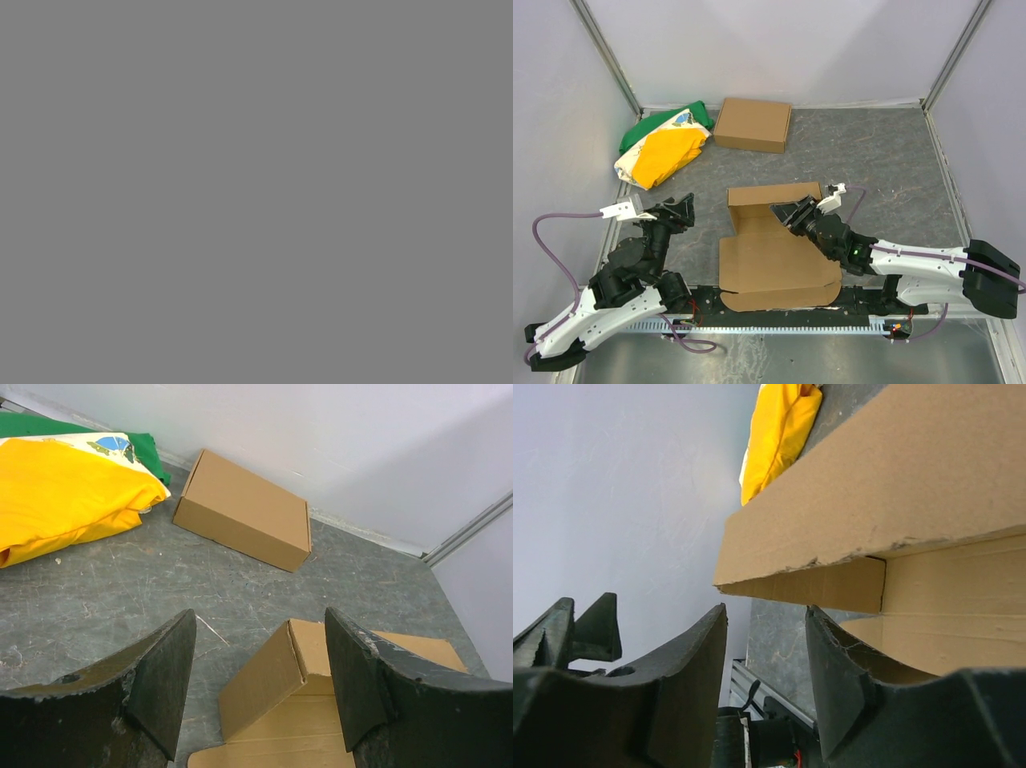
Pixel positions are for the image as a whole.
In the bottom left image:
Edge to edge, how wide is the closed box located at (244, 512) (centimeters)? About 26.1 centimeters across.
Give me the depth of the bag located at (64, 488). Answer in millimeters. The camera is 422 millimeters from the bag located at (64, 488).
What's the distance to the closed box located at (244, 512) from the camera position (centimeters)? It's roughly 58.3 centimeters from the lens.
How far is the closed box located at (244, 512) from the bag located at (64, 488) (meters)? Best guess: 0.287 meters.
